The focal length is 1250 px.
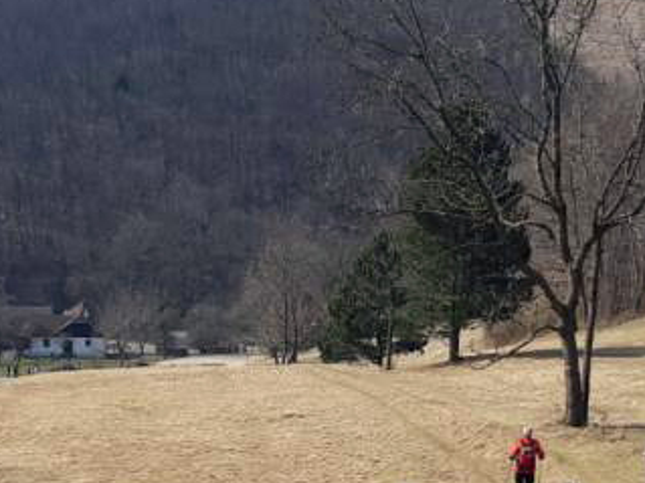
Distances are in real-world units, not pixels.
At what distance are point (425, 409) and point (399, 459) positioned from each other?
7314 millimetres

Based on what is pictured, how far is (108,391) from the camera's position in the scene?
41.2 meters

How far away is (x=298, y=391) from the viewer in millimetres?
40326

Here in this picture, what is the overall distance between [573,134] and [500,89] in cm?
1509

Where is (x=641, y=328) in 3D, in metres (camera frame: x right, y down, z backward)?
(15.48, 4.23, -60.65)

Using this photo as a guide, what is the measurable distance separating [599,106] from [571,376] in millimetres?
51025

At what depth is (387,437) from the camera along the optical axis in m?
31.4

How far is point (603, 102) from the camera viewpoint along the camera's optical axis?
262 ft

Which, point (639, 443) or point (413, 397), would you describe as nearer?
point (639, 443)

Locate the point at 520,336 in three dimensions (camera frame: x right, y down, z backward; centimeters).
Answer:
(953, 458, -6010)

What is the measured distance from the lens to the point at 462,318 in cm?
5047

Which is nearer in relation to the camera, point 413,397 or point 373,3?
point 373,3

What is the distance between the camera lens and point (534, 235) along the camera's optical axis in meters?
76.0

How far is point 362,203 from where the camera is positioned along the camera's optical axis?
35289 mm

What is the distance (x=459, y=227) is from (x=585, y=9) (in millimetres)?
18901

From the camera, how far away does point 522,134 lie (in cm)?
3197

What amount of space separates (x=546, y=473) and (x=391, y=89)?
9847 mm

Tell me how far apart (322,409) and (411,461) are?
7.97 metres

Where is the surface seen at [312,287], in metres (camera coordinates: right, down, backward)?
(-0.63, 2.97, -79.19)

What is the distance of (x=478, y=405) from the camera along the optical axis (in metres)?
36.5

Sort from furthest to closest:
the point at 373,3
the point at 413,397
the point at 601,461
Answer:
the point at 413,397
the point at 373,3
the point at 601,461

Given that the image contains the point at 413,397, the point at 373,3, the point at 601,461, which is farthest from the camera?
the point at 413,397
